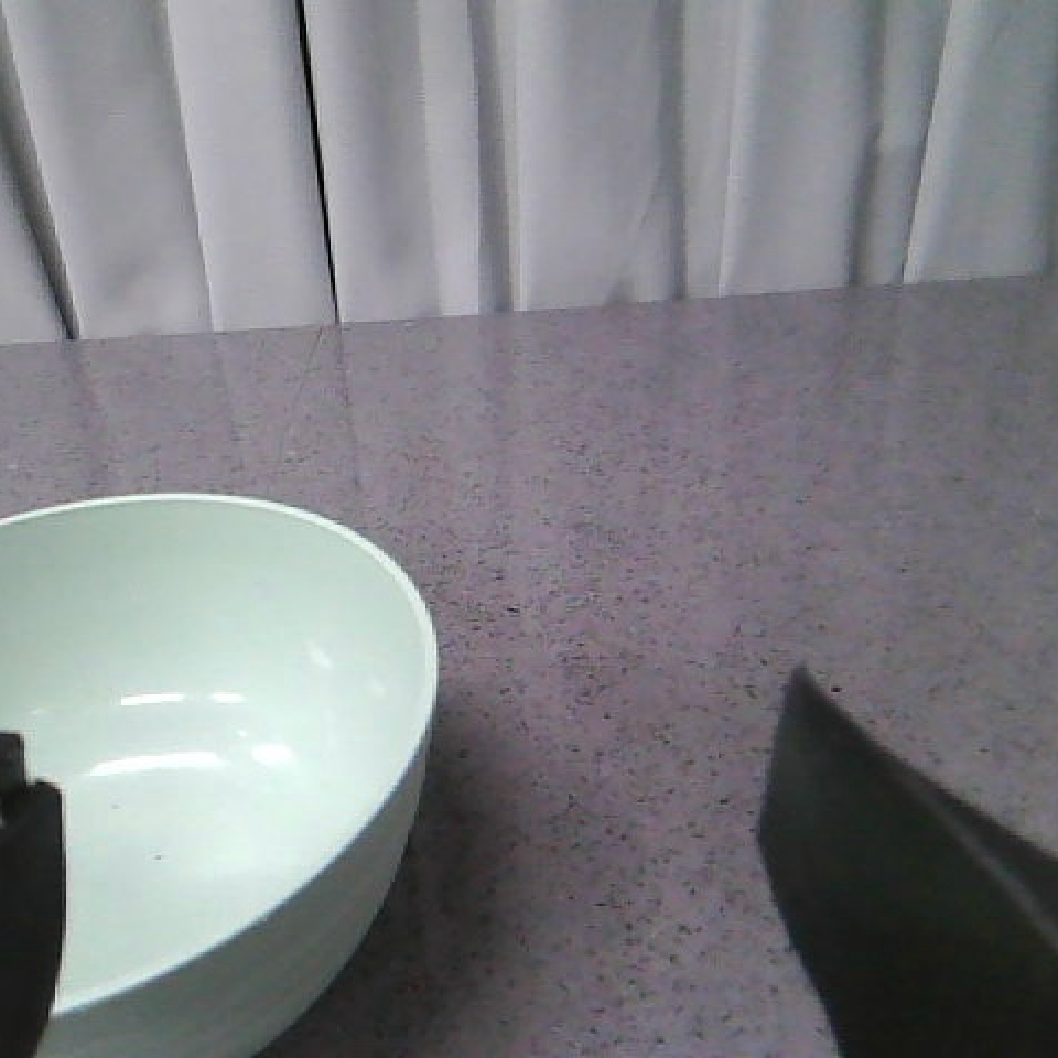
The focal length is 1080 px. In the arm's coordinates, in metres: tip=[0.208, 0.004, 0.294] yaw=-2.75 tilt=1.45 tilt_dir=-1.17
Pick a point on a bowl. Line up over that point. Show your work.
Bowl: at (210, 662)
Spot straight below the gripper: below the image
Gap right in the image ≈ -0.080 m
Gap up in the image ≈ 0.218 m
Image right, in the arm's axes = (cos(yaw), sin(yaw)) = (cos(-2.75), sin(-2.75)) = (-0.924, -0.382)
Image up, in the arm's axes = (-sin(yaw), cos(yaw)) = (0.382, -0.924)
Move = gap right · image right + gap up · image up = -0.080 · (-0.924, -0.382) + 0.218 · (0.382, -0.924) = (0.157, -0.171) m
Goal = tip + move = (0.208, 0.004) + (0.157, -0.171) = (0.365, -0.167) m
Distance to move = √(0.157² + (-0.171)²) = 0.232 m
Lined up before the move (within 0.02 m)? 0.232 ≥ 0.02, so no
